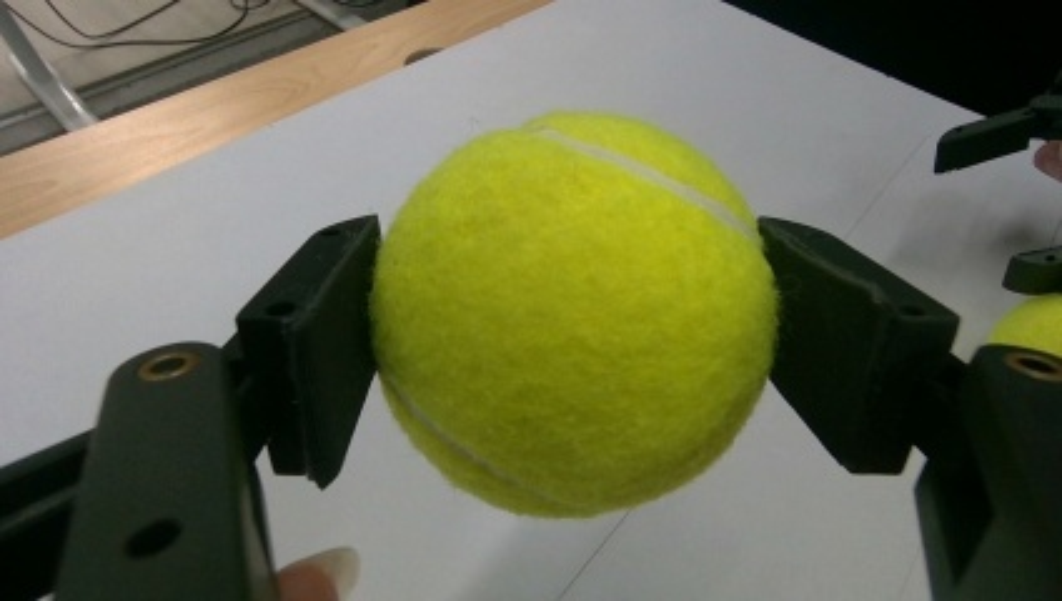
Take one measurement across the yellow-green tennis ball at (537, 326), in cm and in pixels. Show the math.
Real size ≈ 6.6 cm
Edges: (382, 376), (762, 255)
Size in the image = √((762 − 382)² + (376 − 255)²) = 399 px
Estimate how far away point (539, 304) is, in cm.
7.6
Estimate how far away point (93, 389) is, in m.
0.222
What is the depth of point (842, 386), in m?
0.084
